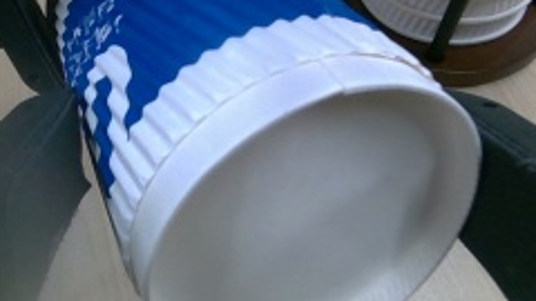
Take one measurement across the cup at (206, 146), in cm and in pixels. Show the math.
Real span ≈ 4.7 cm
Opposite edges: (116, 236), (345, 8)
Apparent span = √((345 − 116)² + (236 − 8)²) = 323 px
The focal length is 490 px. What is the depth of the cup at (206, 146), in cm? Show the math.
Distance = focal length × real span / apparent span = 490 × 4.7 / 323 = 7.1 cm
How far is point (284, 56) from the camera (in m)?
0.063
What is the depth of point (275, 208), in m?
0.072
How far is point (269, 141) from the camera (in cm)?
6.4
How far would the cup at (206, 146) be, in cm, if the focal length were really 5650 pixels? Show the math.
Distance = focal length × real span / apparent span = 5650 × 4.7 / 323 = 82.2 cm
